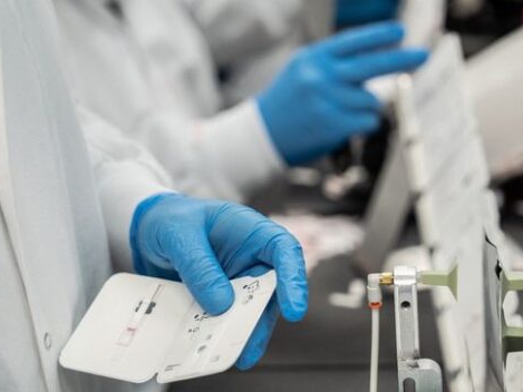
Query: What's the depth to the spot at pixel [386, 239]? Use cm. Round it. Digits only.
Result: 147
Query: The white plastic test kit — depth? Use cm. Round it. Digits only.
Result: 93
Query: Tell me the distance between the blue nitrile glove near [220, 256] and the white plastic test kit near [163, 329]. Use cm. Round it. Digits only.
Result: 7
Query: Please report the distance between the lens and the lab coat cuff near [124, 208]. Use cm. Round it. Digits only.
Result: 105
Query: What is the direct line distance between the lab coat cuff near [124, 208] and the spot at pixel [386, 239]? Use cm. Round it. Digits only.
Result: 47
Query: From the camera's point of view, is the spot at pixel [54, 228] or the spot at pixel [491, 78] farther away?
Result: spot at pixel [491, 78]
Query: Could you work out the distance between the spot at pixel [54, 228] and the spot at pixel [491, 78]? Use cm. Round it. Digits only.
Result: 62
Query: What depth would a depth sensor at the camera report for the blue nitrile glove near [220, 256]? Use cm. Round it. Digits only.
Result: 97
